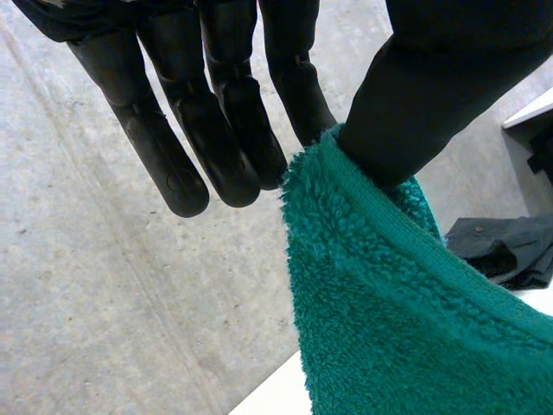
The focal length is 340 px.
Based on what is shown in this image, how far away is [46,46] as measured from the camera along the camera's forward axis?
669 mm

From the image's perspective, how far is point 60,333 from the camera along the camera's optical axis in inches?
22.47

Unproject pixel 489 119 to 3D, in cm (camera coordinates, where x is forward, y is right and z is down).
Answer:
(148.5, 93.6, -40.1)

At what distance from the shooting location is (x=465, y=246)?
63.5cm

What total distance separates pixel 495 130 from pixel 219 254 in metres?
1.401

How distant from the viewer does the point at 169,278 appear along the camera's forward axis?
68.0cm

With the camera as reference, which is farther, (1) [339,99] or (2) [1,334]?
(1) [339,99]

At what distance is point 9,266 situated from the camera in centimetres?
55.9

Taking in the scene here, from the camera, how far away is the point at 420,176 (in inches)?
45.31

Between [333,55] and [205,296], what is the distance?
2.773 ft

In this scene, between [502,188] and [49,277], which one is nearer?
[49,277]

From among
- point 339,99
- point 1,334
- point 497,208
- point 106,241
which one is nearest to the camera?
point 1,334

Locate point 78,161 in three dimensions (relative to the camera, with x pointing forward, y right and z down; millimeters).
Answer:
(649, -384, -95)

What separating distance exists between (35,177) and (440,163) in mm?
1204

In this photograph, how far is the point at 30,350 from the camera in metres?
0.547

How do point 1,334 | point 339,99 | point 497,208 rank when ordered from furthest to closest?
point 497,208
point 339,99
point 1,334

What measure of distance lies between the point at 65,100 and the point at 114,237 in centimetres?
28.8

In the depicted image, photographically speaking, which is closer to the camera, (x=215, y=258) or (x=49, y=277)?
(x=49, y=277)

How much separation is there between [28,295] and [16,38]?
0.487 m

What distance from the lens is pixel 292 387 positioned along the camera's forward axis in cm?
63.6

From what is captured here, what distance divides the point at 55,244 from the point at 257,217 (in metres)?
0.411

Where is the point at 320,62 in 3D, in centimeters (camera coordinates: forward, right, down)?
(105.2, 13.6, -46.0)

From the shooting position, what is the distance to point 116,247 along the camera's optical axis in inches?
25.39
